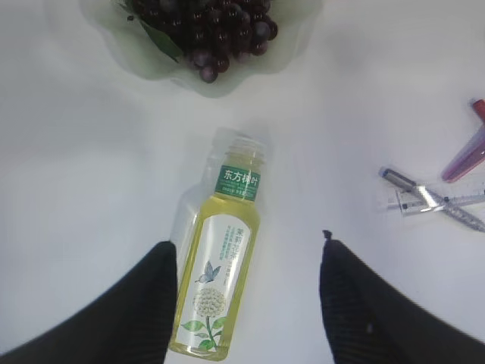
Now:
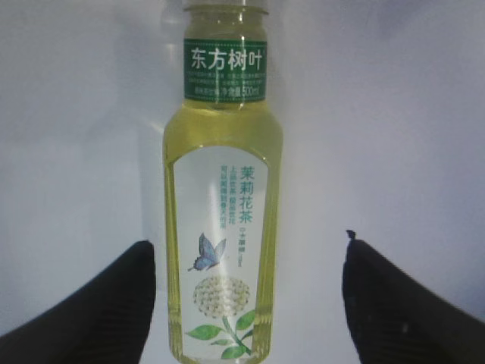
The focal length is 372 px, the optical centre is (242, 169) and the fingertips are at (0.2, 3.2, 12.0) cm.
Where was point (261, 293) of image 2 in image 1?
[231, 308]
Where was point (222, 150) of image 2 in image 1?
[230, 217]
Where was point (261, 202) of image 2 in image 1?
[243, 250]
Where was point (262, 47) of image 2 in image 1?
[258, 176]
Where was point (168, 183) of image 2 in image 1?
[198, 229]
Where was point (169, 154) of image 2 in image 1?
[203, 214]
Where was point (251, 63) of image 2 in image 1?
[252, 182]
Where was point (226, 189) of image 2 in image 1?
[227, 238]
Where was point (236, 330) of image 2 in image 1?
[212, 328]
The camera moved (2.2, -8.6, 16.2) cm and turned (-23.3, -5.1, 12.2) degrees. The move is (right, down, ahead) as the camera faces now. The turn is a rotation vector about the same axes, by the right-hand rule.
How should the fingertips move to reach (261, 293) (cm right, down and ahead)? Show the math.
In image 1: (231, 308)
Lens distortion: small
With the camera's turn undone = (231, 308) rotated by (23.3, 5.1, -12.2) degrees = (276, 148)
Shift in y = 148 - 293 = -145 px
Pixels from centre = 148 - 169 = -21 px
Depth = (focal length * move down - pixels from centre * move ahead) / shift = (372 * (-8.6) - (-21) * 16.2) / (-145) = (-3199.2 - (-340.2)) / (-145) = -2859 / (-145) = 19.7 cm
Right of the camera = (x - centre x) * depth / focal length = (261 - 242) * 19.7 / 372 = 1.0 cm
Down from the camera = (y - centre y) * depth / focal length = (293 - 169) * 19.7 / 372 = 6.6 cm
From the fingertips = (right, down, depth) - fingertips = (1.0, 6.6, 19.7) - (0.2, 3.2, 12.0) = (0.8, 3.4, 7.7) cm
Between the fingers? no
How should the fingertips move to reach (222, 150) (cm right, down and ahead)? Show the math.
In image 1: (230, 217)
Lens distortion: small
With the camera's turn undone = (230, 217) rotated by (23.3, 5.1, -12.2) degrees = (258, 62)
Shift in y = 62 - 150 = -88 px
Pixels from centre = 62 - 169 = -107 px
Depth = (focal length * move down - pixels from centre * move ahead) / shift = (372 * (-8.6) - (-107) * 16.2) / (-88) = (-3199.2 - (-1733.4)) / (-88) = -1465.8 / (-88) = 16.7 cm
Right of the camera = (x - centre x) * depth / focal length = (222 - 242) * 16.7 / 372 = -0.9 cm
Down from the camera = (y - centre y) * depth / focal length = (150 - 169) * 16.7 / 372 = -0.9 cm
From the fingertips = (right, down, depth) - fingertips = (-0.9, -0.9, 16.7) - (0.2, 3.2, 12.0) = (-1.1, -4.1, 4.7) cm
Between the fingers? no
